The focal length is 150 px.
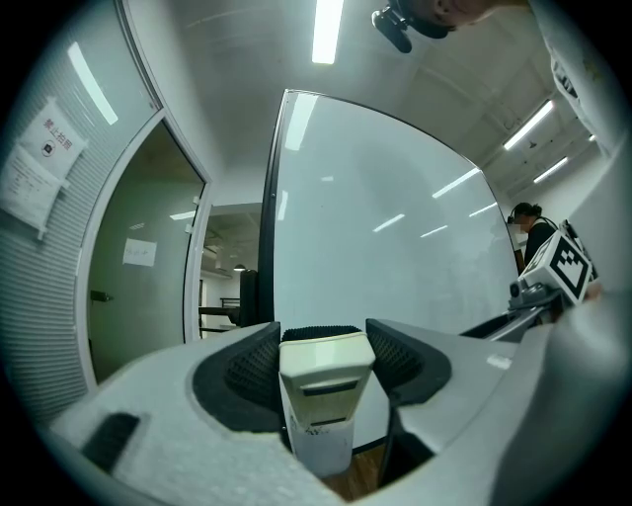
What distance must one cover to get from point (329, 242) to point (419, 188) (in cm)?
28.0

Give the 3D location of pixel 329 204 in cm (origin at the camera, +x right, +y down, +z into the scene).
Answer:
(1.6, -7.7, 23.1)

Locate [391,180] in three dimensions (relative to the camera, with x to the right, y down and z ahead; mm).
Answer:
(155, -154, 284)

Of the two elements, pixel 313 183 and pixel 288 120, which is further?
pixel 288 120

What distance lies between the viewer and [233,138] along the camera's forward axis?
1.491 meters

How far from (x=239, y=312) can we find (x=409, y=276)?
25.9 cm

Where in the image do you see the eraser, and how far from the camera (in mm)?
[327, 361], 63 mm

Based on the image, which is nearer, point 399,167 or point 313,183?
point 313,183

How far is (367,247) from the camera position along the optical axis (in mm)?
226

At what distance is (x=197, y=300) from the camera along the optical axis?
117.6 cm

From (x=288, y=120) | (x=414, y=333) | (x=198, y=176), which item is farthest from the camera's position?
(x=198, y=176)

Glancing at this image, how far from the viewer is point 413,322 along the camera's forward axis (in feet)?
0.685

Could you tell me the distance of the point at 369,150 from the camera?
0.978 feet

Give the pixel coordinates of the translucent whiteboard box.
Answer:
(321, 451)

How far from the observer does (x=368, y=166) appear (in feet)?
0.917

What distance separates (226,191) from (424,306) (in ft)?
6.589

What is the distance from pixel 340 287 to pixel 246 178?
192.8 centimetres

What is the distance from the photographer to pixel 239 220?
3.160 meters

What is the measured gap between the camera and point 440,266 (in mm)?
254
